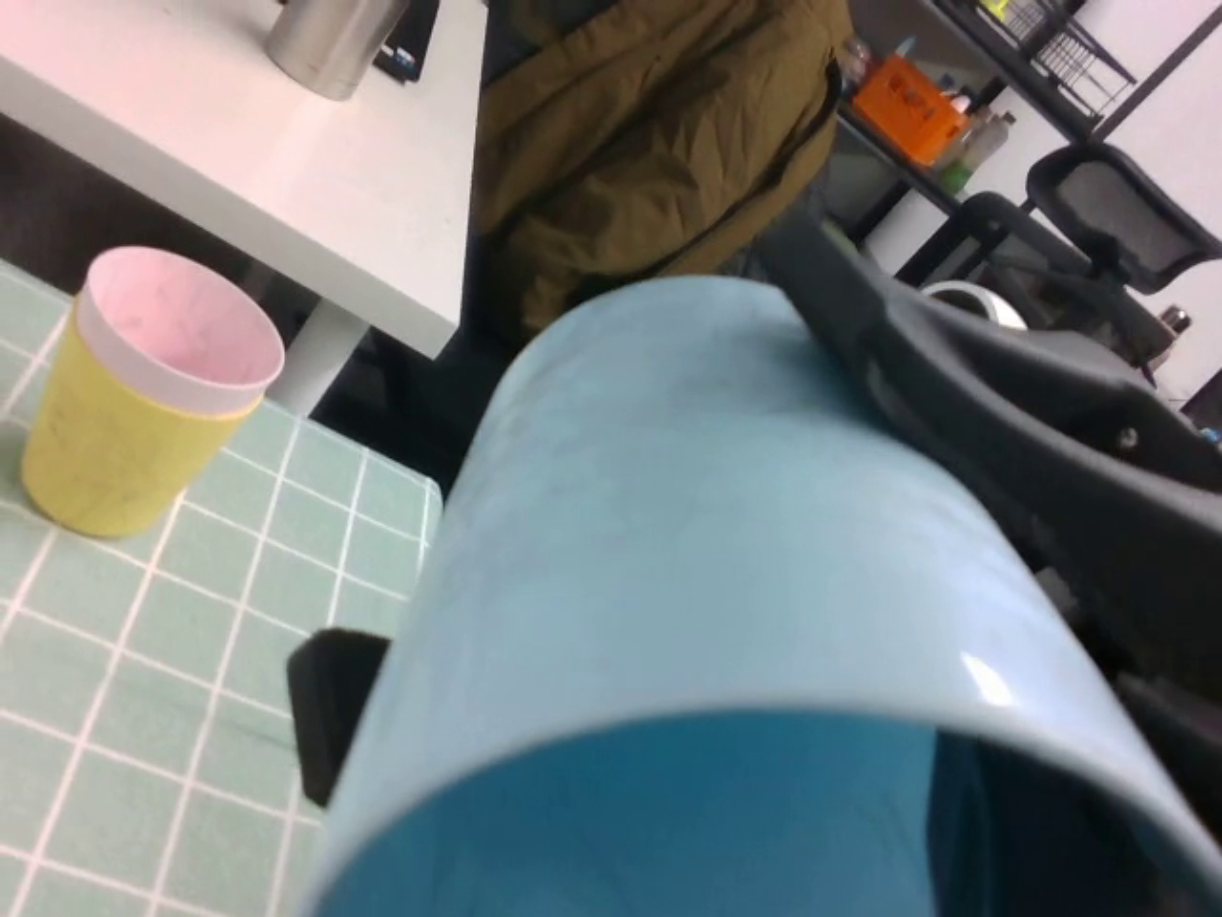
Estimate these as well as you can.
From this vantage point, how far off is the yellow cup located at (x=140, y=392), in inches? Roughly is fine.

16 inches or so.

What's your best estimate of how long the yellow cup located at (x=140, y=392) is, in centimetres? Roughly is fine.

close to 12 centimetres

